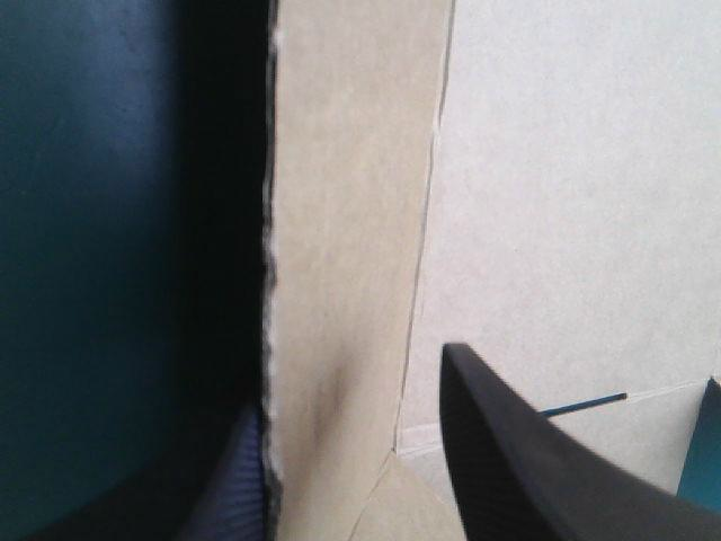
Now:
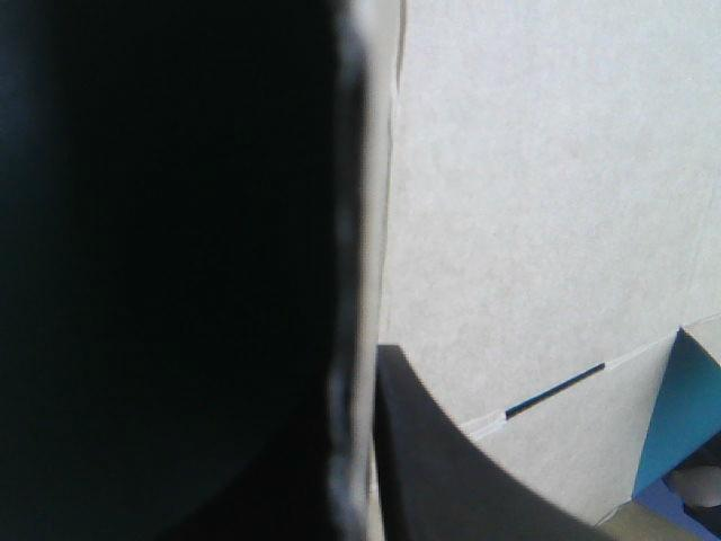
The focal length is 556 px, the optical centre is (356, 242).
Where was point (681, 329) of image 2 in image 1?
[711, 380]
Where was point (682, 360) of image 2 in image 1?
[711, 407]
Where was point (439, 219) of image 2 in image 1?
[468, 229]
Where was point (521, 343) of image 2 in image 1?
[540, 353]
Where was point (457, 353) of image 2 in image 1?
[481, 348]
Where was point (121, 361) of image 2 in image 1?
[226, 288]
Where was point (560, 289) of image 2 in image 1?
[579, 311]
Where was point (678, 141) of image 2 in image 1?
[697, 196]
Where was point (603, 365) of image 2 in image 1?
[625, 395]
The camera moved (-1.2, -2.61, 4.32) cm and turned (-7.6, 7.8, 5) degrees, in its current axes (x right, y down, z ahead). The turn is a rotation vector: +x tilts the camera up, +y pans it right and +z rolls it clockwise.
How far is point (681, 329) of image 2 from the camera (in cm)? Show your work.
Match in image 1: (711, 380)
Lens distortion: small
Corrected for the turn = (711, 380) rotated by (7.6, -7.8, -5) degrees = (613, 271)
Shift in x = 613 - 681 = -68 px
Pixels from centre = 613 - 356 = 257 px
Depth = (focal length · move right - pixels from centre · move ahead) / shift = (556 · (-1.2) - 257 · 4.32) / (-68) = (-667.2 - 1110.24) / (-68) = -1777.44 / (-68) = 26.1 cm
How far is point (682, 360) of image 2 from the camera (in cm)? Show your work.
Match in image 1: (711, 407)
Lens distortion: small
Corrected for the turn = (711, 407) rotated by (7.6, -7.8, -5) degrees = (614, 295)
Shift in x = 614 - 682 = -68 px
Pixels from centre = 614 - 356 = 258 px
Depth = (focal length · move right - pixels from centre · move ahead) / shift = (556 · (-1.2) - 258 · 4.32) / (-68) = (-667.2 - 1114.56) / (-68) = -1781.76 / (-68) = 26.2 cm
